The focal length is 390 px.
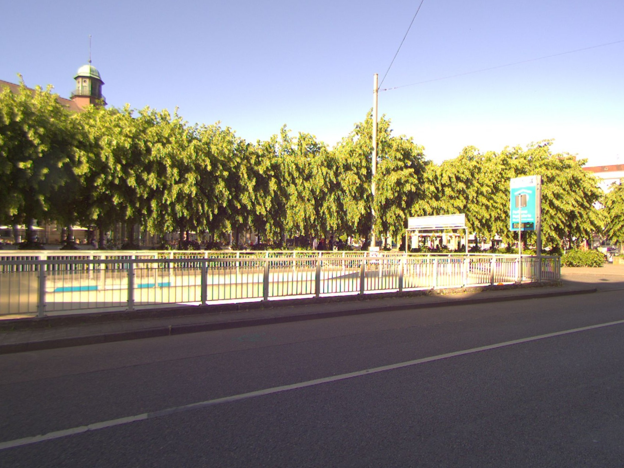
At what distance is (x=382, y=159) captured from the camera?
863 inches

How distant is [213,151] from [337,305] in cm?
1335

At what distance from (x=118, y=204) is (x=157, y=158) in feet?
9.17

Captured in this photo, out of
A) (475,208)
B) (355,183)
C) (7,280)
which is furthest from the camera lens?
(475,208)

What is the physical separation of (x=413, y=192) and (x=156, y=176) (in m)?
14.0

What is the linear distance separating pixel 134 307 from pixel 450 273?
926cm

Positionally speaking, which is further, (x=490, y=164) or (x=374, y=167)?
(x=490, y=164)

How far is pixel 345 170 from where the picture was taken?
21.7 metres

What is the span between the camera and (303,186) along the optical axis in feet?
68.5

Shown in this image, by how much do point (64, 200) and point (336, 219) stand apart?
13000 mm

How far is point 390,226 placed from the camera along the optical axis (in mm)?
22249

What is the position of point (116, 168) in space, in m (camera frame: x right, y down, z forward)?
(-8.58, -2.75, 16.91)

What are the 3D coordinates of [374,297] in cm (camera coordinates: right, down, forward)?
(157, 154, 974)

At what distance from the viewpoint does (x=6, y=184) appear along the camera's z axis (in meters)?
15.3

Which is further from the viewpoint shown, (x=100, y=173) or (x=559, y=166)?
(x=559, y=166)

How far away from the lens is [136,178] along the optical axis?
57.6ft

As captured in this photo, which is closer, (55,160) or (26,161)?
(26,161)

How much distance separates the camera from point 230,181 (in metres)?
20.1

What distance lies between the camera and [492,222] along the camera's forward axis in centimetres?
2411

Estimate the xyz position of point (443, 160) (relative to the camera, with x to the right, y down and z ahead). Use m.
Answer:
(8.30, -4.46, 24.49)

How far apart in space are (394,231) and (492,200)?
689 cm

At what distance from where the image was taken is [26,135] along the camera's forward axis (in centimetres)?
1522

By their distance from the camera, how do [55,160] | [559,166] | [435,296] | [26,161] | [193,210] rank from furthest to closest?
[559,166]
[193,210]
[55,160]
[26,161]
[435,296]
